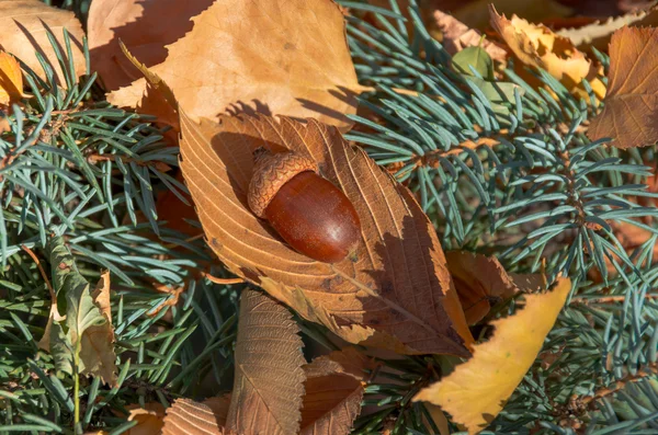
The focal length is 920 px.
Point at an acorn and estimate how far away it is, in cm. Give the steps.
Position in the image: (303, 206)
Opposite edges: (253, 157), (352, 253)
Span in pixels = √((352 - 253)² + (253 - 157)²) = 138 px
Physical span ≈ 2.9 cm
Distance = focal length × physical span / span in pixels = 920 × 2.9 / 138 = 19.3 cm
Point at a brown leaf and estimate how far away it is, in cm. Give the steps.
Position in the image: (324, 290)
Opposite edges: (181, 128), (471, 341)
Span in pixels = √((471 - 181)² + (341 - 128)²) = 360 px
Physical span ≈ 7.5 cm
Distance = focal length × physical span / span in pixels = 920 × 7.5 / 360 = 19.2 cm
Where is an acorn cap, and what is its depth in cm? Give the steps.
Position in the image: (273, 175)
Opposite edges: (248, 201), (297, 153)
Span in pixels = √((297 - 248)² + (201 - 153)²) = 69 px
Physical span ≈ 1.4 cm
Distance = focal length × physical span / span in pixels = 920 × 1.4 / 69 = 18.7 cm
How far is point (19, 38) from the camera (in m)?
0.198
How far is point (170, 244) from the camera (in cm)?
20.4
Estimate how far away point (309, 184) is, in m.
0.193
